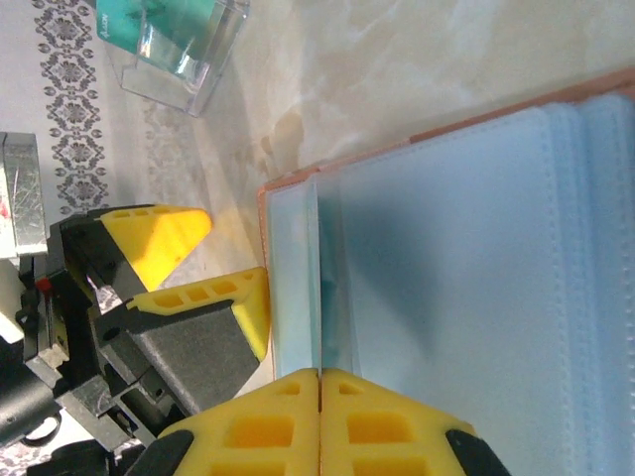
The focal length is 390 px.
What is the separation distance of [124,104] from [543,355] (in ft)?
2.32

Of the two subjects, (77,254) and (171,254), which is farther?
(171,254)

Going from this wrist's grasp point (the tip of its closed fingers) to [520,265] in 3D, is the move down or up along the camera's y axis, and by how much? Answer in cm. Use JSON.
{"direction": "up", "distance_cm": 3.1}

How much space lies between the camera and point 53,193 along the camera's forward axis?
60.2 centimetres

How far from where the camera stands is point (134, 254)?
0.24 metres

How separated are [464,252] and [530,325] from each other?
1.9cm

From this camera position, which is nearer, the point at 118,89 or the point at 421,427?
the point at 421,427

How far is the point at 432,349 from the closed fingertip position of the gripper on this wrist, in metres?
0.03

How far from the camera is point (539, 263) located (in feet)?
0.23

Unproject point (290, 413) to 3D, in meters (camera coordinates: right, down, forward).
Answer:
(-0.005, 0.031, 0.070)

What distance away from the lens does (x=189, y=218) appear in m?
0.25

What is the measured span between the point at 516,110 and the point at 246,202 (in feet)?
0.50

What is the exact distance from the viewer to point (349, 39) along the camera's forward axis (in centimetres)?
11.8

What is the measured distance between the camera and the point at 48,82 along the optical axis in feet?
1.89

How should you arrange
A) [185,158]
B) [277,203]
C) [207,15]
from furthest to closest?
[185,158]
[207,15]
[277,203]

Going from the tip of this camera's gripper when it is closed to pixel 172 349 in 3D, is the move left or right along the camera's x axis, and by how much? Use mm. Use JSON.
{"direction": "left", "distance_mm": 54}

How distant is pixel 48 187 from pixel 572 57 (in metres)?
0.70

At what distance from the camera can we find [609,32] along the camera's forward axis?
0.06 metres

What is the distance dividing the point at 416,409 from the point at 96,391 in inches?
5.33

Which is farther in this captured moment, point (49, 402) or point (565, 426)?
point (49, 402)

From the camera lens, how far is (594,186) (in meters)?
0.06

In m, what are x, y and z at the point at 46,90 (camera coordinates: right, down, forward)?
(-0.406, -0.226, 0.577)

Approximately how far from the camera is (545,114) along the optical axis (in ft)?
0.22

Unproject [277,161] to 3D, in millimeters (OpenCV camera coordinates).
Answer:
(-17, -35, 169)

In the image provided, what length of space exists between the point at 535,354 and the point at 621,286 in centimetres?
2.0

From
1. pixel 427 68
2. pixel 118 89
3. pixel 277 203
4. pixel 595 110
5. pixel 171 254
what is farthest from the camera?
pixel 118 89

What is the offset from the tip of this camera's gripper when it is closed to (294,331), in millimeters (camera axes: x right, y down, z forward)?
(-10, -1, 58)
